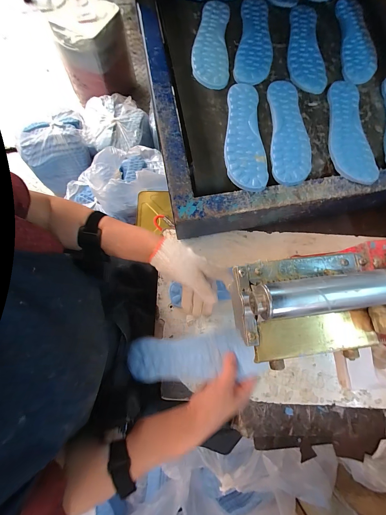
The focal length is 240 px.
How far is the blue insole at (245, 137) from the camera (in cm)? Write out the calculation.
Edges: (235, 84), (250, 191)
Physical span ≈ 21.3 cm
Apparent span = sqrt((250 - 235)^2 + (191 - 84)^2) = 108 px
Depth = focal length * physical span / apparent span = 240 * 21.3 / 108 = 47.3 cm
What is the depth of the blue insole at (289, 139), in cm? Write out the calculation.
Edges: (287, 81), (292, 185)
Physical span ≈ 20.8 cm
Apparent span = sqrt((292 - 287)^2 + (185 - 81)^2) = 104 px
Depth = focal length * physical span / apparent span = 240 * 20.8 / 104 = 48.0 cm
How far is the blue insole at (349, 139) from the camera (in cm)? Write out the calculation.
Edges: (334, 82), (361, 184)
Physical span ≈ 21.4 cm
Apparent span = sqrt((361 - 334)^2 + (184 - 82)^2) = 106 px
Depth = focal length * physical span / apparent span = 240 * 21.4 / 106 = 48.5 cm
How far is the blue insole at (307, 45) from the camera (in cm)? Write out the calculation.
Edges: (298, 5), (313, 94)
Physical span ≈ 20.8 cm
Apparent span = sqrt((313 - 298)^2 + (94 - 5)^2) = 90 px
Depth = focal length * physical span / apparent span = 240 * 20.8 / 90 = 55.5 cm
